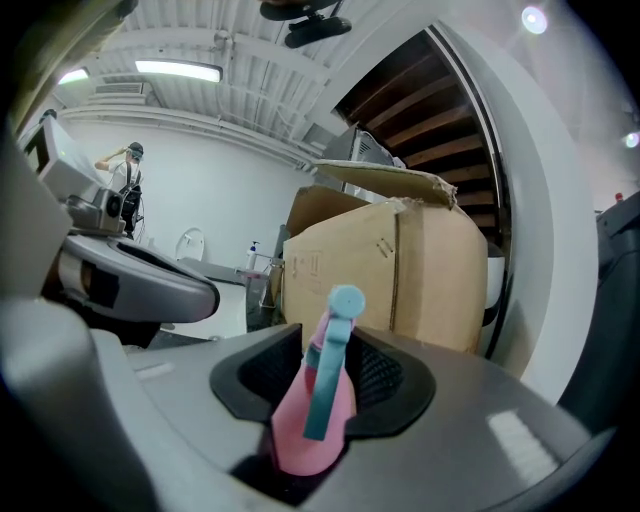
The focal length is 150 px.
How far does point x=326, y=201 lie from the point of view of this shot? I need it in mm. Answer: Approximately 522 millimetres.
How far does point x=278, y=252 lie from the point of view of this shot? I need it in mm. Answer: Approximately 2363 millimetres.
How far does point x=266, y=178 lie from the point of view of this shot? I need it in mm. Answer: Approximately 2292 millimetres.
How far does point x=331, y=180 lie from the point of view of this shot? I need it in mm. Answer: Approximately 934 millimetres.
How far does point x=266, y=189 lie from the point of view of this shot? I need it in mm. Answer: Approximately 2313 millimetres.
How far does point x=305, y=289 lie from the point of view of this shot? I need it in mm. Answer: Approximately 281 millimetres.
